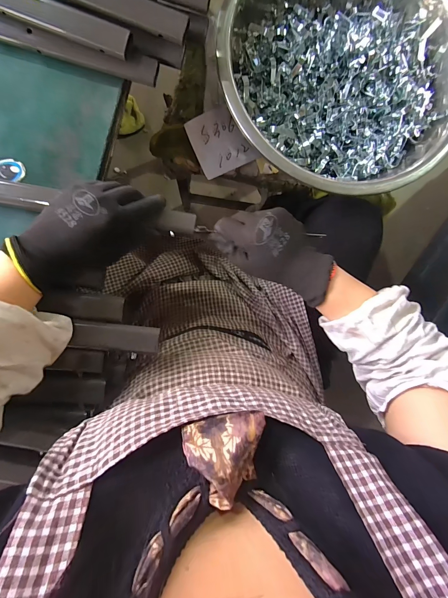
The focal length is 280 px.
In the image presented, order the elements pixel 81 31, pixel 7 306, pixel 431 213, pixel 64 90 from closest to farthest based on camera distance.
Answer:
pixel 7 306, pixel 81 31, pixel 64 90, pixel 431 213

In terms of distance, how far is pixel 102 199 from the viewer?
0.26 m

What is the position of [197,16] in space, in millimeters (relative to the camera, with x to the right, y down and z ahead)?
(-31, -330, 279)

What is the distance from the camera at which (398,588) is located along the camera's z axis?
16.7 cm

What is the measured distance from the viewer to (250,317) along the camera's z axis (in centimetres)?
46.1

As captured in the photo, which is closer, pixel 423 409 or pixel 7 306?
pixel 7 306

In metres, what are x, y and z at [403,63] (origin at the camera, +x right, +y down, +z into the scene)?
(0.271, -0.357, 0.370)

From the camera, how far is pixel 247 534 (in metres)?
0.20

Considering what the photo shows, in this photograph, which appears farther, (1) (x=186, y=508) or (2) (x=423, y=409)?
(2) (x=423, y=409)

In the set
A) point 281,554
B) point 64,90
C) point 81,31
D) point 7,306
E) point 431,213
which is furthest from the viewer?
point 431,213

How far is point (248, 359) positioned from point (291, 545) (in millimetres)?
194

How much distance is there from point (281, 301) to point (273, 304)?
1.3cm

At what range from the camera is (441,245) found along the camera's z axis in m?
0.96

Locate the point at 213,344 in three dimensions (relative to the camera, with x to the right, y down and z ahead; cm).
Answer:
(-1.3, 5.5, 38.1)

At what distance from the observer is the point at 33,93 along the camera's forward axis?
0.950 feet

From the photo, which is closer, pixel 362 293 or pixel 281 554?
pixel 281 554

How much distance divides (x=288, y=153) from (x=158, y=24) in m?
0.24

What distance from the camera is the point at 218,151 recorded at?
0.44 meters

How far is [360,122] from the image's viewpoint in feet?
1.32

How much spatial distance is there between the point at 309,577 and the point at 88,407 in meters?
0.26

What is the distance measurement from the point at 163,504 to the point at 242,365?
17.5cm

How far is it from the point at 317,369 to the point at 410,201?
3.992 ft

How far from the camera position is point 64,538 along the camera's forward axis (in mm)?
171
